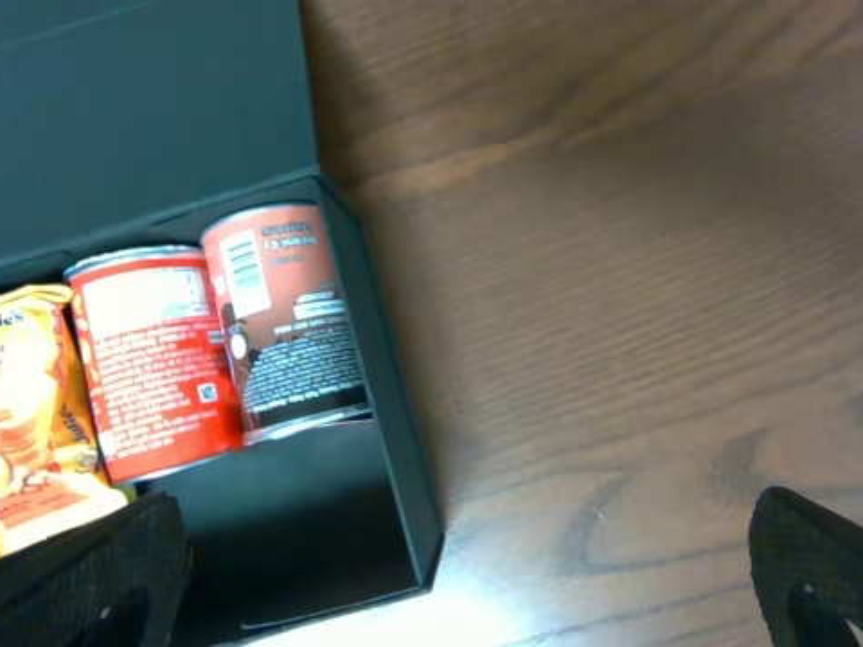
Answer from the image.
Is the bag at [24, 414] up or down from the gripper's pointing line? Down.
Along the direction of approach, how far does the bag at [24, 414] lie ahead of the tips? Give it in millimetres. 137 millimeters.
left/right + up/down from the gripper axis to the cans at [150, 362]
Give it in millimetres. 138 millimeters left, then 53 millimeters down.
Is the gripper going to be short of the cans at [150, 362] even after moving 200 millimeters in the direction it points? Nope.
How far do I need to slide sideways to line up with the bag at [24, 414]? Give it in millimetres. 188 millimeters left.
